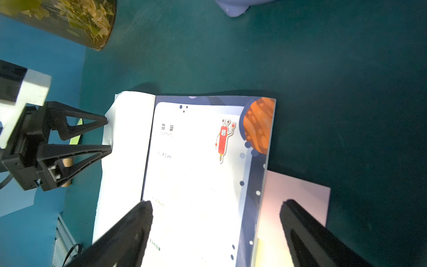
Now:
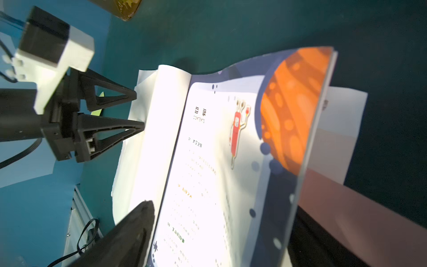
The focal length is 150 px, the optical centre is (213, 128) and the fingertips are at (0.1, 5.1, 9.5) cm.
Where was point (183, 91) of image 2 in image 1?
[150, 111]
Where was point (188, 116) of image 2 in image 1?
[155, 132]
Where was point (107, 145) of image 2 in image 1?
[74, 170]
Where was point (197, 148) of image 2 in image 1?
[167, 160]
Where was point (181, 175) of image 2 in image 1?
[154, 187]
